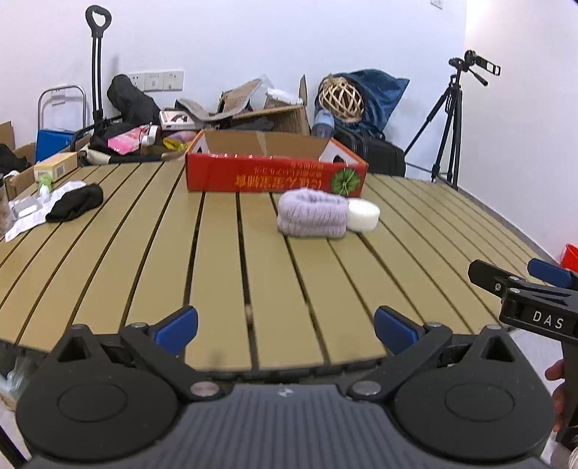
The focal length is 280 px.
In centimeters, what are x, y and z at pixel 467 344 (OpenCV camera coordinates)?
(6.3, 3.8, 7.6)

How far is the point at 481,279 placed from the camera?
0.553ft

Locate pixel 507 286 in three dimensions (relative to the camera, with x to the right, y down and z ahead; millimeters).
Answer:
(141, 32, 135)

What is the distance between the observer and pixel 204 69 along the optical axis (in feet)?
3.20

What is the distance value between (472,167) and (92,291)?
290.3cm

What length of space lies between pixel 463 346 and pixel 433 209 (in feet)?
1.82

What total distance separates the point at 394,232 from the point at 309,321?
25.3cm

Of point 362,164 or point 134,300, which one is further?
point 362,164

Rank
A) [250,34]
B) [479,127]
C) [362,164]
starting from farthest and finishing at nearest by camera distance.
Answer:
[479,127], [250,34], [362,164]

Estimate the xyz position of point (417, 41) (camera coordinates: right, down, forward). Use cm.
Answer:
(64.8, -97.9, 103.4)

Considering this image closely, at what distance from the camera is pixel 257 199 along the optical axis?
472 millimetres

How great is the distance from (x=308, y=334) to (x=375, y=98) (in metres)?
1.02

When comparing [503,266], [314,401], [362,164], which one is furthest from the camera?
[362,164]

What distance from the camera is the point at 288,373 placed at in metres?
0.20

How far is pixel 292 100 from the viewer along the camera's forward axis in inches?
31.48

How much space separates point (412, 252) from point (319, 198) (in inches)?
6.39

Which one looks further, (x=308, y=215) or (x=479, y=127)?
(x=479, y=127)

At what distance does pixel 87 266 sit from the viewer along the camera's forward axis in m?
0.26

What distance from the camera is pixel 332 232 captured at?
0.38 metres

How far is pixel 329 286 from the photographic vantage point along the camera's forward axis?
29.8cm

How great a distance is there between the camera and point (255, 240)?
0.36 m

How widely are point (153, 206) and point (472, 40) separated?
101.19 inches
